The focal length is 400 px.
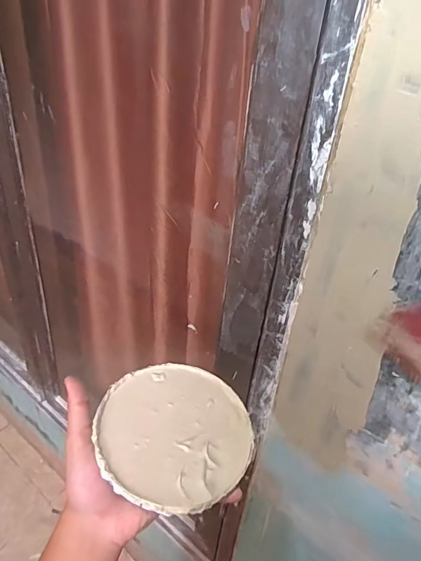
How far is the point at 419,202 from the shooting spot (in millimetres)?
375

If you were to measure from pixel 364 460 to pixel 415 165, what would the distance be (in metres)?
0.398

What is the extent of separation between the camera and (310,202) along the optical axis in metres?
0.444

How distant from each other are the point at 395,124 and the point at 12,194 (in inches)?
32.33

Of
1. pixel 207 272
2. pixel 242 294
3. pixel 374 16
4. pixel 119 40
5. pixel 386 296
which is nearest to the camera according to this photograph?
pixel 374 16

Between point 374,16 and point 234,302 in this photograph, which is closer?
point 374,16

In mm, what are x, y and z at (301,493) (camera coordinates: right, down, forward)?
(145, 340, 672)

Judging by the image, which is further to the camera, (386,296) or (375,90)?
(386,296)

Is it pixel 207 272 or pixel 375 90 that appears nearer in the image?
pixel 375 90

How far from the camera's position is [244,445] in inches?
15.30

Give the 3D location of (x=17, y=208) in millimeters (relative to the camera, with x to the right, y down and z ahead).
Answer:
(-445, -168, 890)

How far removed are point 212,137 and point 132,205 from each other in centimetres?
34.2

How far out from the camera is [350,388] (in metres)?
0.524

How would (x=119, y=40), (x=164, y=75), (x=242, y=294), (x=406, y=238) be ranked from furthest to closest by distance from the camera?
(x=119, y=40) > (x=164, y=75) > (x=242, y=294) > (x=406, y=238)

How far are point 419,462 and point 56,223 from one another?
0.972 m

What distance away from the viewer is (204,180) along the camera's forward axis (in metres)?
0.881

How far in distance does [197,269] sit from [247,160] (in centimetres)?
56.6

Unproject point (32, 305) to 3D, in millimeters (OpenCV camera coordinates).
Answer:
(-490, 66, 1086)

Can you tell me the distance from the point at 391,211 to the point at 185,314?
2.497ft

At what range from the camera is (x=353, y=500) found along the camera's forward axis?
1.964ft

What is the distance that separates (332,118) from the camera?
0.388 m

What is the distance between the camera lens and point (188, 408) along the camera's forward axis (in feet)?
1.360

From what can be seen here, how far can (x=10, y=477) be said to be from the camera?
4.766 feet
